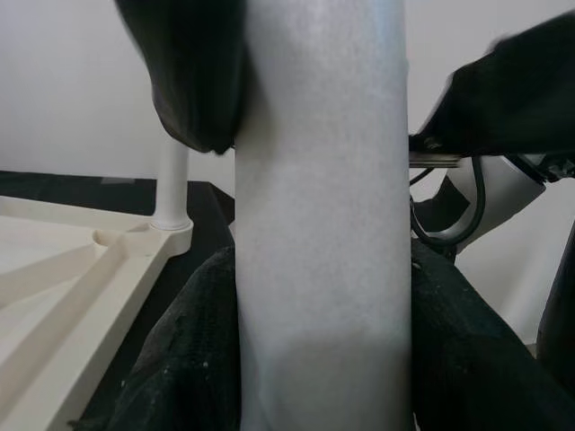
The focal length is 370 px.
Input: Please tell me the depth of pixel (340, 206) as seen from the camera.
A. 0.10m B. 0.06m C. 0.16m
Output: B.
Input: What distance is pixel (387, 16) from the camera at?
A. 0.07m B. 0.27m C. 0.13m
Output: A.
Input: Please tell me the depth of pixel (394, 203) as seen from the camera.
A. 0.09m B. 0.07m
Output: B.
Input: Tell me the distance between the camera and pixel (491, 318).
A. 0.04m B. 0.06m
Output: B.
Input: How much distance separates the camera from pixel (466, 316)?
A. 0.06m B. 0.12m C. 0.17m D. 0.09m
Output: A.
